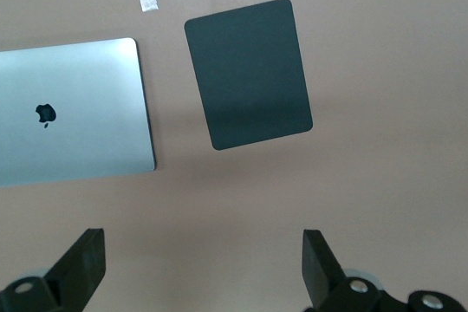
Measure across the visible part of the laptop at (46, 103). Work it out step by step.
True span ≈ 21.0 cm
Endpoints: (41, 48), (55, 180)
Apparent span = sqrt((55 - 41)^2 + (180 - 48)^2) = 133 px
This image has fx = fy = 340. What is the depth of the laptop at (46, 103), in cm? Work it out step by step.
Distance = focal length * true span / apparent span = 340 * 21.0 / 133 = 53.7 cm
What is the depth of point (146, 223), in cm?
56.5
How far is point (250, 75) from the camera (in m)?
0.517
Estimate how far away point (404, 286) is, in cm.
59.5
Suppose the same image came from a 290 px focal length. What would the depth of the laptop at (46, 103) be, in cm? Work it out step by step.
Distance = focal length * true span / apparent span = 290 * 21.0 / 133 = 45.8 cm
